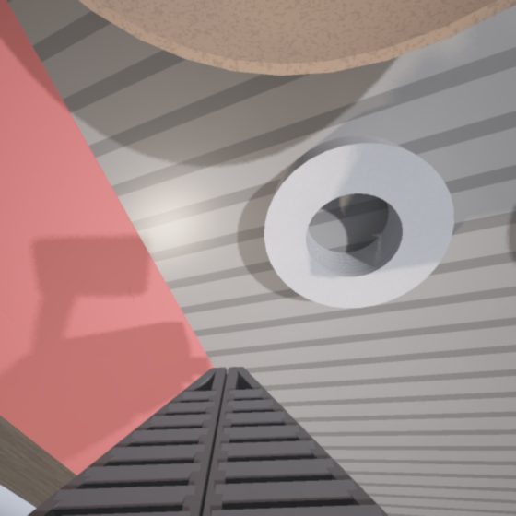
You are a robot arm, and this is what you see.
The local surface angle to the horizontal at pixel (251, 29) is 50°.
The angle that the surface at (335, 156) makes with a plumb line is 90°.
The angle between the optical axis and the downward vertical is 31°.
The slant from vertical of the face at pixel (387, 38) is 29°.
